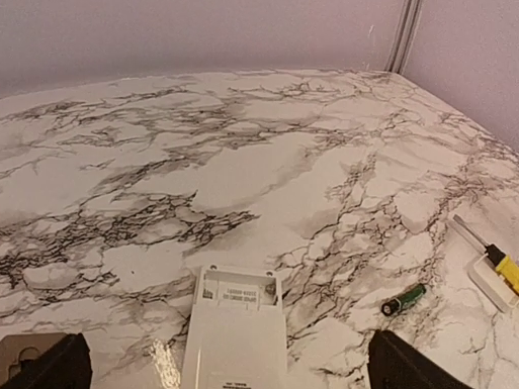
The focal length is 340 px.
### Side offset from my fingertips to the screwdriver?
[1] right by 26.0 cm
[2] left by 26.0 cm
1

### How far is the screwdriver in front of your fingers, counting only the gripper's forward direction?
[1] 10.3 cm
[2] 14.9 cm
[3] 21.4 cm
1

